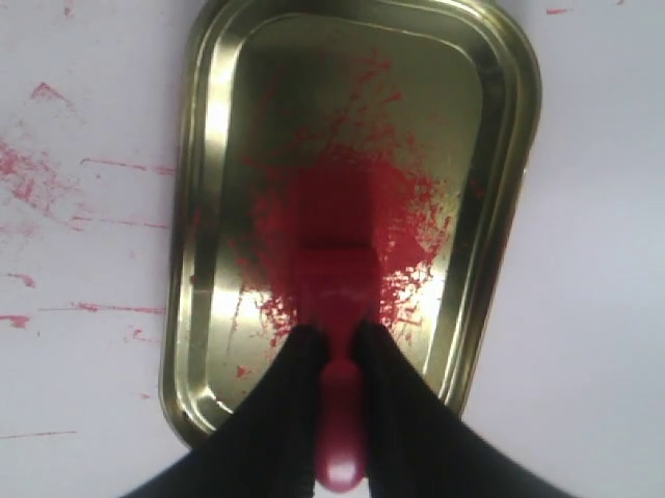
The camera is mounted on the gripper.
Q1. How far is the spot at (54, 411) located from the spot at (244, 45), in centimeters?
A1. 11 cm

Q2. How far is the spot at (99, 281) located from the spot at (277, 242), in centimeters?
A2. 5 cm

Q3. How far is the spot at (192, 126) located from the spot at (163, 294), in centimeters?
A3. 5 cm

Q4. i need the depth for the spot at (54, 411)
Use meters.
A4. Looks like 0.15 m.

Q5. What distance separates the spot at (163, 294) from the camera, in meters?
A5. Depth: 0.14 m.

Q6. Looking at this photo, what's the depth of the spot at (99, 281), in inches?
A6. The camera is 5 in from the spot at (99, 281).

